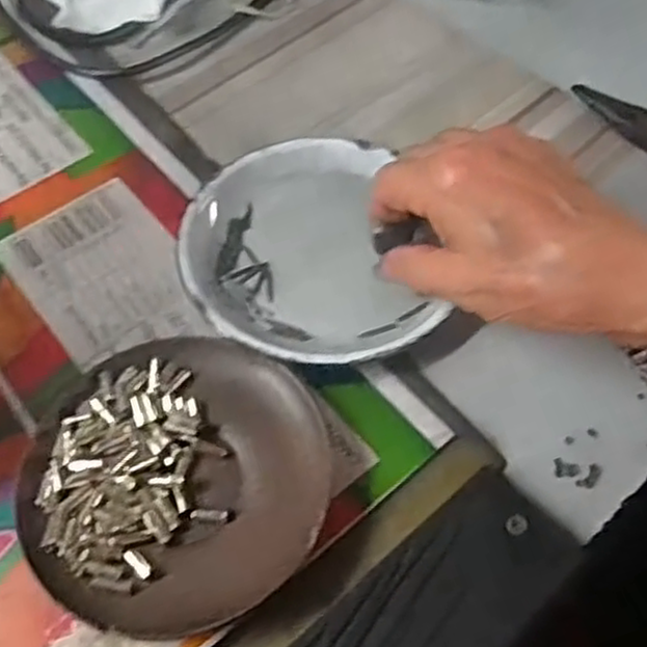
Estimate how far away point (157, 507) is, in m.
0.289
